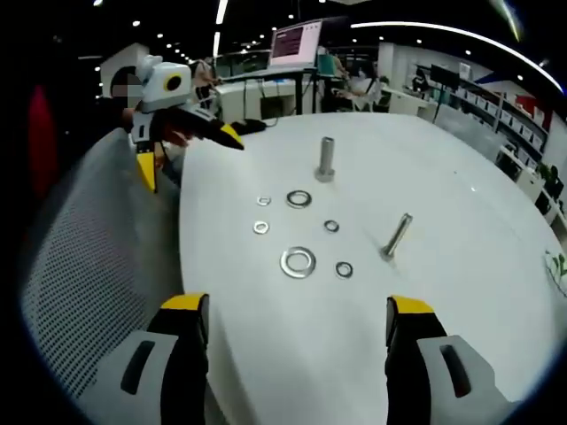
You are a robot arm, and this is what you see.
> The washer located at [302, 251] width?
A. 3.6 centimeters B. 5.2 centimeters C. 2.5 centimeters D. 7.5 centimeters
A
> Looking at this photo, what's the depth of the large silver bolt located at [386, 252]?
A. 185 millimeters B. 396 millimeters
A
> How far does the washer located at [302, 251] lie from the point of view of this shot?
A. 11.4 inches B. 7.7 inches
B
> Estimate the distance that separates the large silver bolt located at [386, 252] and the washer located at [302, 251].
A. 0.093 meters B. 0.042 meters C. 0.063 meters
A
